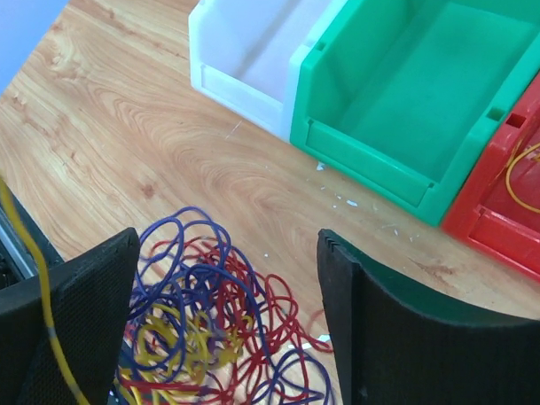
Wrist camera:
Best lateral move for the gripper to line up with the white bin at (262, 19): right.
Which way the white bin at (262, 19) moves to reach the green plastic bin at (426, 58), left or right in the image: right.
